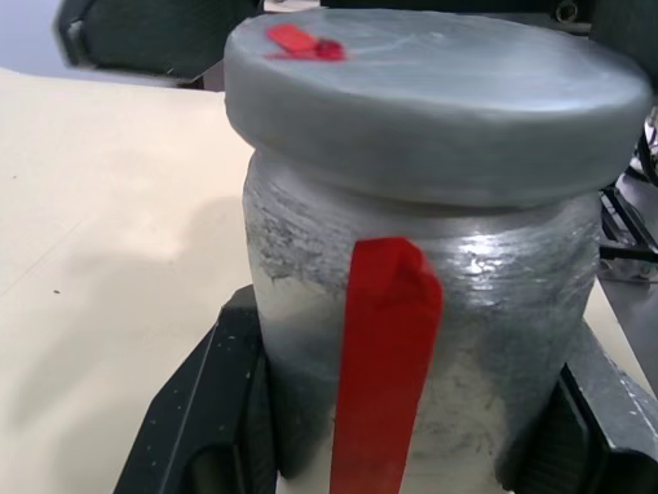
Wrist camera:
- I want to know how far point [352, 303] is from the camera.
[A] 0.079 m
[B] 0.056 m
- B
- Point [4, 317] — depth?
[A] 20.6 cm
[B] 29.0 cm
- B
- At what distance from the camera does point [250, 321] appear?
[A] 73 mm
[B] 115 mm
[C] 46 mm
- A
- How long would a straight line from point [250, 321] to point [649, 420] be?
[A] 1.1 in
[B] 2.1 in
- B
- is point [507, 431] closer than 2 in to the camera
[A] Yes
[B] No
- B
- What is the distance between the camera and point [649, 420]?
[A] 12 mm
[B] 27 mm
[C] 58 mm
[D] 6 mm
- C
